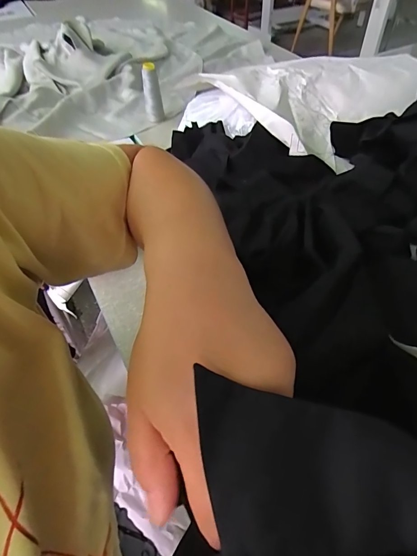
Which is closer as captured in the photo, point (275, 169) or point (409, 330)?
point (409, 330)

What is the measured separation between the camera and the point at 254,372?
164mm

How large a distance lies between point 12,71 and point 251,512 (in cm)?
118.8

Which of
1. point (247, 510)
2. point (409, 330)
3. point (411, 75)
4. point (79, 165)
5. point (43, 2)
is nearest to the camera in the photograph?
point (247, 510)

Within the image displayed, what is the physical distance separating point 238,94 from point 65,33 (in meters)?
0.69

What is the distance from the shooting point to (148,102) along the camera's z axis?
763mm

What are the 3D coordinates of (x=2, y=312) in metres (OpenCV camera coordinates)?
(-0.118, 0.020, 0.202)

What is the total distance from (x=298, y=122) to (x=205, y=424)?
0.52 meters

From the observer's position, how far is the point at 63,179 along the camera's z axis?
242 millimetres

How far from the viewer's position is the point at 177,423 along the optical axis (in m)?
0.16

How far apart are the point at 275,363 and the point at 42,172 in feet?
0.62

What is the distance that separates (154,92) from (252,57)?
526 mm

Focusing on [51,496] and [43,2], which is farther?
[43,2]

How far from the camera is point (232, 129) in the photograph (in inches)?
24.60

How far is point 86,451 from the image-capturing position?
0.764 ft

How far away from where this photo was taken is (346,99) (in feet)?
1.80

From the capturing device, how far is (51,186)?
0.23 metres

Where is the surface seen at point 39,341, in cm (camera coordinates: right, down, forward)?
(-10.6, 4.0, 22.1)

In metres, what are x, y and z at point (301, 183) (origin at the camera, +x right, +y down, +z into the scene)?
(0.122, -0.123, 0.463)

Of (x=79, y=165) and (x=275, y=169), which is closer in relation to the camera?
(x=79, y=165)

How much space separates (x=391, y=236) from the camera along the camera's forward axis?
378 millimetres

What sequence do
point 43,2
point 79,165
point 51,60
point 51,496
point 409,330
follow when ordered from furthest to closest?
point 43,2
point 51,60
point 409,330
point 79,165
point 51,496

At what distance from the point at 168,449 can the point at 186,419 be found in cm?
2.1
